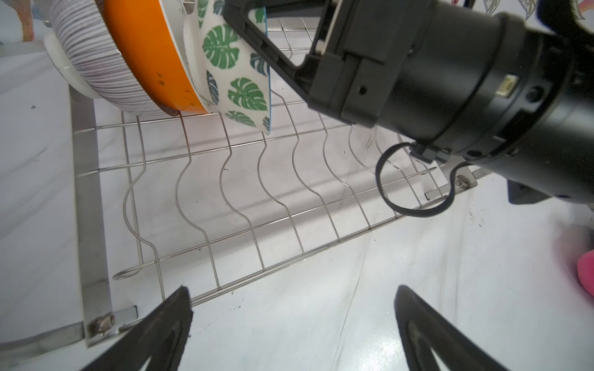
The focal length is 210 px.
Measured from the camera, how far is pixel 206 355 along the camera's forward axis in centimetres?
18.2

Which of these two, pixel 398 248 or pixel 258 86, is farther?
pixel 398 248

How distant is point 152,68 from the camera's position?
15.4 centimetres

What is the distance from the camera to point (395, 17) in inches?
2.67

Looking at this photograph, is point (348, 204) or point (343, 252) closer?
point (343, 252)

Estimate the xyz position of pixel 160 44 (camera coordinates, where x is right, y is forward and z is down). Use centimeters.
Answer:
(-9.3, 14.6, -8.9)

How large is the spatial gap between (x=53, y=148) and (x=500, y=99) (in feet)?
1.147

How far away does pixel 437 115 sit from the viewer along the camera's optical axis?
0.093 meters

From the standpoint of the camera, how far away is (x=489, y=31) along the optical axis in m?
0.082

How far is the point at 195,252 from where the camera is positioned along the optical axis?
0.680 ft

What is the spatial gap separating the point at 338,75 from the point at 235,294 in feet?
0.663

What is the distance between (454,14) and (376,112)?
0.179 ft

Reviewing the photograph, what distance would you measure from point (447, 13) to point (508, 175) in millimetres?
75

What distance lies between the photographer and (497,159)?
9.5cm

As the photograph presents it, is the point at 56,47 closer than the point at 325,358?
Yes

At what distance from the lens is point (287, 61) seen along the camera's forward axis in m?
0.113

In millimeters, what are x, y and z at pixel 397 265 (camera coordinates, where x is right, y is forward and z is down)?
(126, 255, 97)
